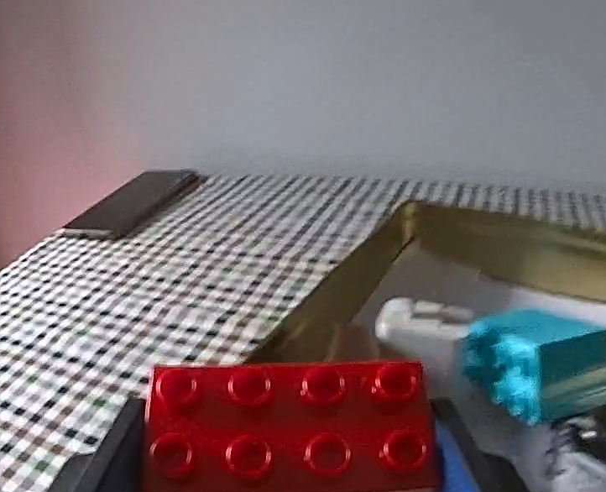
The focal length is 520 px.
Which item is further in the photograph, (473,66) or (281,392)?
(473,66)

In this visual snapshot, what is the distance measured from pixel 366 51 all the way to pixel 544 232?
0.937 feet

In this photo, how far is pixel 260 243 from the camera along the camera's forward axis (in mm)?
394

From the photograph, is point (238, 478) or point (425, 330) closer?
point (238, 478)

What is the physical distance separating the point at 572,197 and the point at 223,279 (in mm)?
340

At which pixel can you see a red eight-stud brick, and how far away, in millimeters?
[289,435], 99 millimeters

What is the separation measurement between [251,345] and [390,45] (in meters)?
0.34

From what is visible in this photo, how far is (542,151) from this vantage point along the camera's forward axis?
46.4cm

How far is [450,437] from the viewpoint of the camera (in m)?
0.10

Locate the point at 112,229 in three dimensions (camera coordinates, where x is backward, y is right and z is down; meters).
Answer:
(-0.426, -0.165, -0.016)

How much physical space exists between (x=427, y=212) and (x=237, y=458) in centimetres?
23.4

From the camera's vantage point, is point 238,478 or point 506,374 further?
point 506,374

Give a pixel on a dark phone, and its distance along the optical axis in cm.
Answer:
[134, 204], 47.4 cm

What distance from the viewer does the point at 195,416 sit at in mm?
101

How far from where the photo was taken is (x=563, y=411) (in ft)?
0.54

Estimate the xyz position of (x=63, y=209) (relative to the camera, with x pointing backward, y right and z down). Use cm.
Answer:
(-69.6, -35.1, -5.7)

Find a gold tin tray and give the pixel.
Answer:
(554, 242)

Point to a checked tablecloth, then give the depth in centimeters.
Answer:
[50,342], 29.0 centimeters

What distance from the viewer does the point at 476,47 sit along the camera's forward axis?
1.459 feet

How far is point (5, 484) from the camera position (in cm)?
18.8

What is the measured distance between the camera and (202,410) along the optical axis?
0.10 metres
